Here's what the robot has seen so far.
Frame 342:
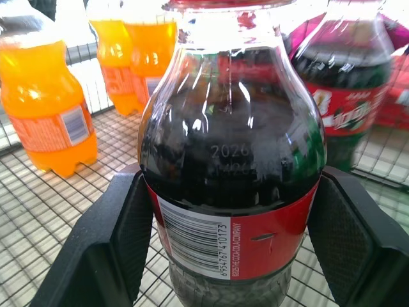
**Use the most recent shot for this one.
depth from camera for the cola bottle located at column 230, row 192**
About 2.4 inches.

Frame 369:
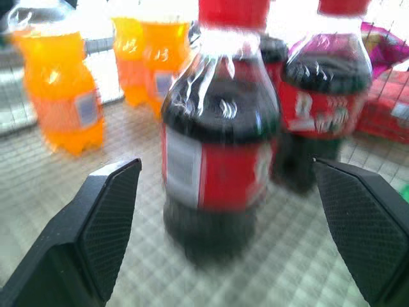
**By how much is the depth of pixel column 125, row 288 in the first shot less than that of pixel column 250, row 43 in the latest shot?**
2.1 inches.

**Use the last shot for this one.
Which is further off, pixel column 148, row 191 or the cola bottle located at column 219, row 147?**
Pixel column 148, row 191.

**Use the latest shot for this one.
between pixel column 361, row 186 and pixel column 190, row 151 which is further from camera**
Pixel column 190, row 151.

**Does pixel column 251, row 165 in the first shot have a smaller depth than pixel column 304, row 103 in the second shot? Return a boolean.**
True

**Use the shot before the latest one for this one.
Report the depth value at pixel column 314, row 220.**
About 3.3 inches.

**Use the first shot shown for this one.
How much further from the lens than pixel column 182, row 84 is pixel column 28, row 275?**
About 3.7 inches.

